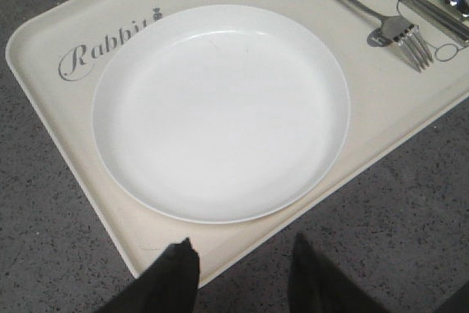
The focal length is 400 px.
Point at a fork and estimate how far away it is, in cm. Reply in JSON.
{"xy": [400, 30], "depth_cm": 32.1}
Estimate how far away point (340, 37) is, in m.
0.34
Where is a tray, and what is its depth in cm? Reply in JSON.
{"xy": [58, 54], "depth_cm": 34.0}
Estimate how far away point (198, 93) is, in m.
0.32
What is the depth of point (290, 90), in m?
0.32
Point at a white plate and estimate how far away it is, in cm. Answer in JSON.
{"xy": [221, 111], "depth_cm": 30.9}
